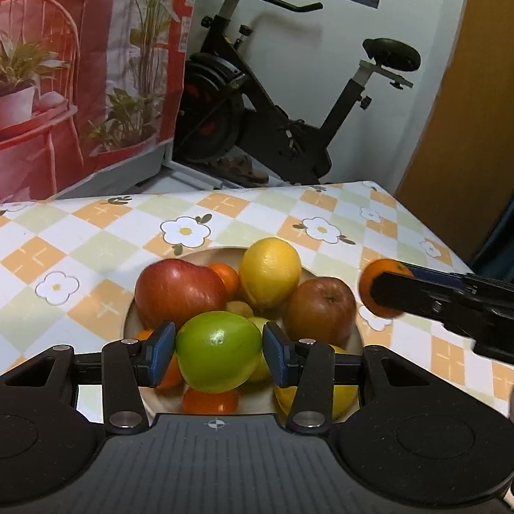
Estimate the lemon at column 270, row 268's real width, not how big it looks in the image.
Approximately 0.053 m.

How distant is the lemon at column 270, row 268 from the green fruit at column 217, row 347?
Approximately 0.121 m.

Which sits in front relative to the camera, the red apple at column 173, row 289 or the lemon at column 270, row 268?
The red apple.

